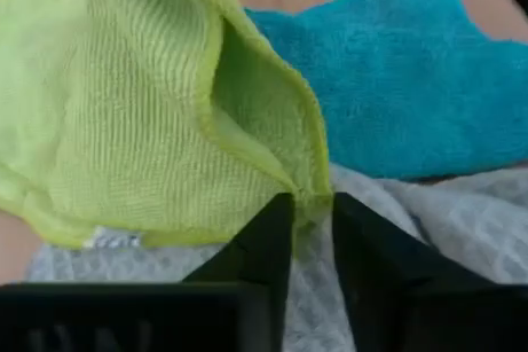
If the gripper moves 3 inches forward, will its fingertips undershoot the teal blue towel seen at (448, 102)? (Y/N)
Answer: N
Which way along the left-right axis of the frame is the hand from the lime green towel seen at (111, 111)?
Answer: right
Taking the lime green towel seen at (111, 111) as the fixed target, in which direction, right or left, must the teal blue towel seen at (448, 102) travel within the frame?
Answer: left
